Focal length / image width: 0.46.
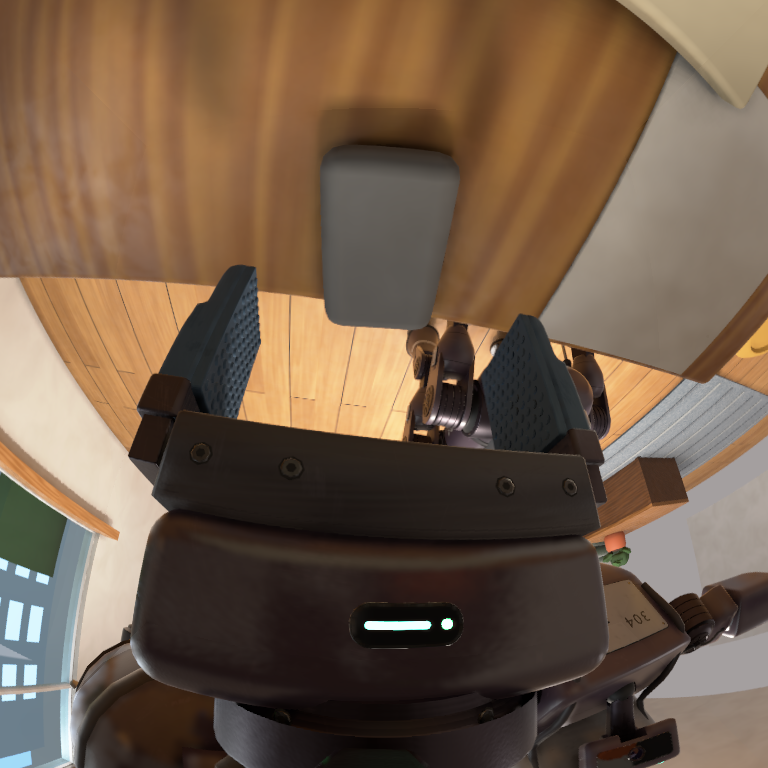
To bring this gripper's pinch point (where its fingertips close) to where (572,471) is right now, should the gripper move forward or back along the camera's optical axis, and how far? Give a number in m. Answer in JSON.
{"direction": "back", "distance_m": 0.056}

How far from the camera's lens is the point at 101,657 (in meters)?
0.102

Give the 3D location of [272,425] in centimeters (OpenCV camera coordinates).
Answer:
(-2.2, 0.8, 6.7)

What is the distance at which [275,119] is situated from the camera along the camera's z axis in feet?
0.385

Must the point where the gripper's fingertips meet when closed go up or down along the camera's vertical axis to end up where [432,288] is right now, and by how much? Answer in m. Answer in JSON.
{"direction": "up", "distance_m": 0.026}

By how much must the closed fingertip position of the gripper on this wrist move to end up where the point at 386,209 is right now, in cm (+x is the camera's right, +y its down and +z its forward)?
(0.1, -5.1, 0.5)

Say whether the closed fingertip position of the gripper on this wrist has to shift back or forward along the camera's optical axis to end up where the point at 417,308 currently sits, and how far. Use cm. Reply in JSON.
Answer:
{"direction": "forward", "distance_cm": 4.7}

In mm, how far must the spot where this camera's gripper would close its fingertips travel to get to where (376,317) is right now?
54

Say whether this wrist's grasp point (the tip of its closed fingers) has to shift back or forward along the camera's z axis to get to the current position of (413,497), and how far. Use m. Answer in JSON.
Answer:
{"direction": "back", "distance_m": 0.066}

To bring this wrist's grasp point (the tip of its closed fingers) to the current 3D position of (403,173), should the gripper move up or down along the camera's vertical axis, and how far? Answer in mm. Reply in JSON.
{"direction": "up", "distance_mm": 61}

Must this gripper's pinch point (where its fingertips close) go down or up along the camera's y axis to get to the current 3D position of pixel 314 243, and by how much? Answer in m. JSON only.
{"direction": "up", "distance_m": 0.051}

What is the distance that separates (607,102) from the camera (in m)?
0.099

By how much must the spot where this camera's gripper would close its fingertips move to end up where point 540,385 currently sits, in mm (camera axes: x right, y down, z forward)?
(49, 22, -26)

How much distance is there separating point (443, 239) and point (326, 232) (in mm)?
53

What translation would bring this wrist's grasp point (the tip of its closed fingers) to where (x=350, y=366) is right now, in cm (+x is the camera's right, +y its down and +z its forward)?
(-13.6, -4.9, 129.2)

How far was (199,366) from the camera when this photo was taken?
7.9 cm

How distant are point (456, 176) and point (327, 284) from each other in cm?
8.1

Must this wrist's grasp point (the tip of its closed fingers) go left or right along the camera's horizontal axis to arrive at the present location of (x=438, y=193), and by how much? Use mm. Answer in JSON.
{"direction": "right", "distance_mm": 22}

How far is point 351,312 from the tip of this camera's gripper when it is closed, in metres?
0.055

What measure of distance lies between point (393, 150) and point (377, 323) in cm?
9.0
